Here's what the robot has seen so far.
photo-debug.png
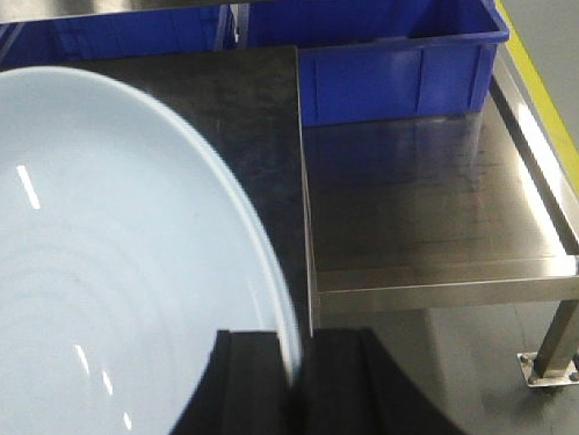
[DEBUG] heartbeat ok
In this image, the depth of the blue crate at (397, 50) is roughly 104.6 centimetres.
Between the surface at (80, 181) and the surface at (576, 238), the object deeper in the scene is the surface at (576, 238).
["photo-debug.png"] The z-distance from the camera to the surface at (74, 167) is 17.0 centimetres.
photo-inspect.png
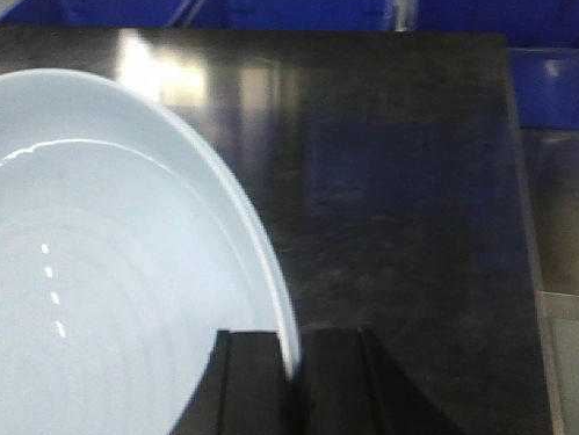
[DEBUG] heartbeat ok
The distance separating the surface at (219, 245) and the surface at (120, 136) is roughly 4.2 centimetres.
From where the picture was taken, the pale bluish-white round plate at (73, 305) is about 18.4 centimetres away.
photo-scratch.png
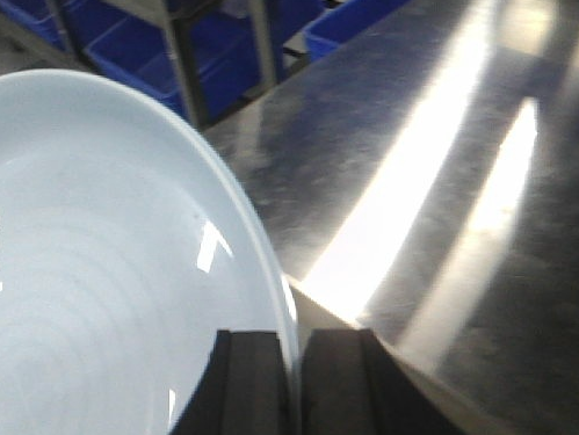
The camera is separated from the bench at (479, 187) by 46.1 centimetres.
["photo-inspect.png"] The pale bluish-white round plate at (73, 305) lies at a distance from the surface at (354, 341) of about 11.2 centimetres.
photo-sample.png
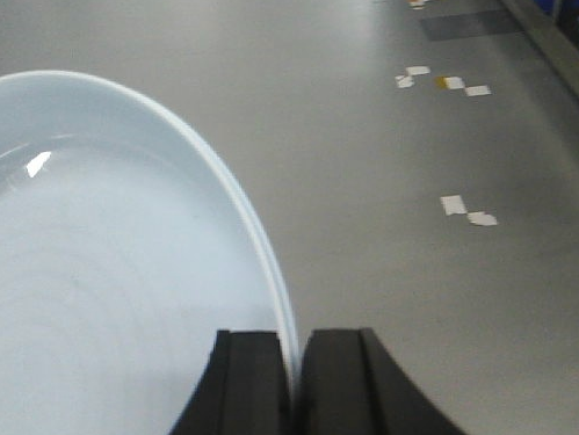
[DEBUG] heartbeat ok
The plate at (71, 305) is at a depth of 17.9 centimetres.
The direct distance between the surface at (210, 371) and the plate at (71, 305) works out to 9.5 centimetres.
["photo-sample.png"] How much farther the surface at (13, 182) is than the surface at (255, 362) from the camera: 8.6 centimetres.
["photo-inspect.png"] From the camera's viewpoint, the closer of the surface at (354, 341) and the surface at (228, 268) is the surface at (354, 341).
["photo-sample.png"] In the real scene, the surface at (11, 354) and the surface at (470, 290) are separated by 120.6 centimetres, point to point.
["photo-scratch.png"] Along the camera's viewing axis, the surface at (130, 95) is 15.7 centimetres out.
